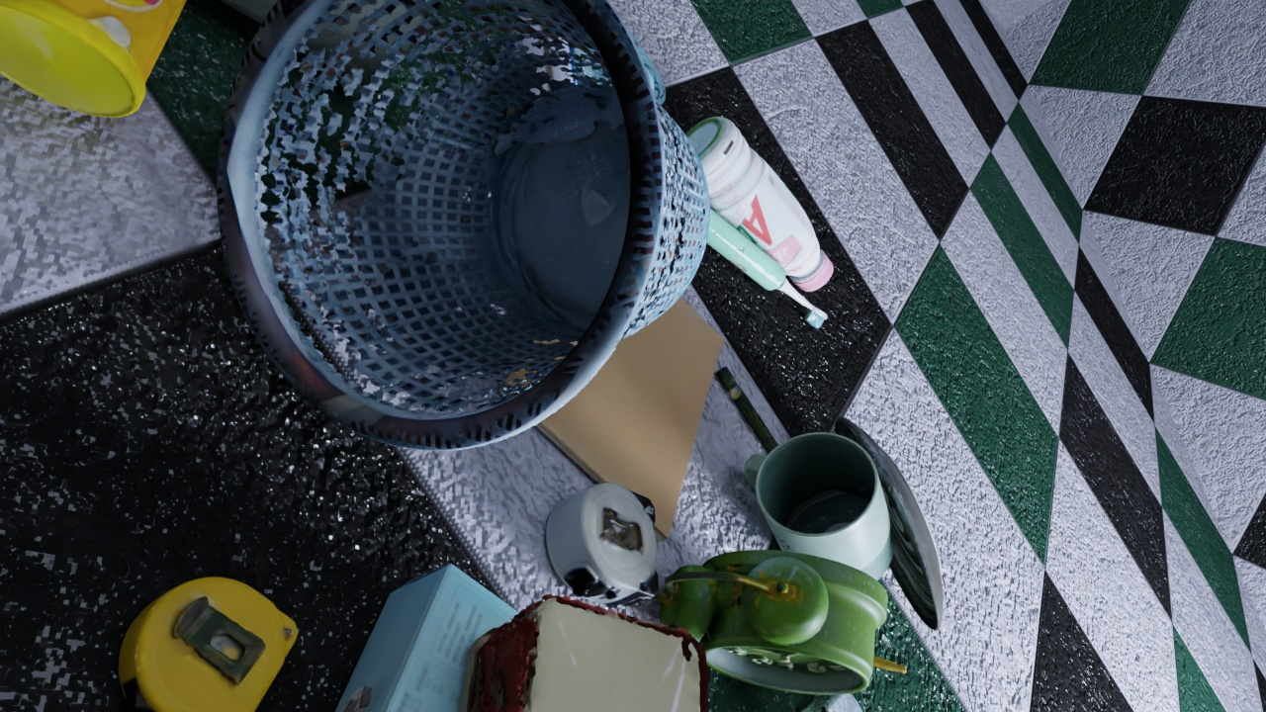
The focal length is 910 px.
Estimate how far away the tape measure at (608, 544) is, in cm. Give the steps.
Endpoints: (605, 483), (606, 605)
True size ≈ 7.1 cm
Apparent size = √((606 - 605)² + (605 - 483)²) = 122 px
Depth = focal length · true size / apparent size = 910 · 7.1 / 122 = 53.0 cm
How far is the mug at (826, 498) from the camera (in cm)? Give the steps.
Endpoints: (757, 504), (888, 504)
True size ≈ 9.5 cm
Apparent size = 888 - 757 = 131 px
Depth = focal length · true size / apparent size = 910 · 9.5 / 131 = 66.0 cm
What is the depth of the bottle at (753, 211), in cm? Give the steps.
Endpoints: (690, 128), (825, 284)
True size ≈ 19.1 cm
Apparent size = √((825 - 690)² + (284 - 128)²) = 206 px
Depth = focal length · true size / apparent size = 910 · 19.1 / 206 = 84.4 cm
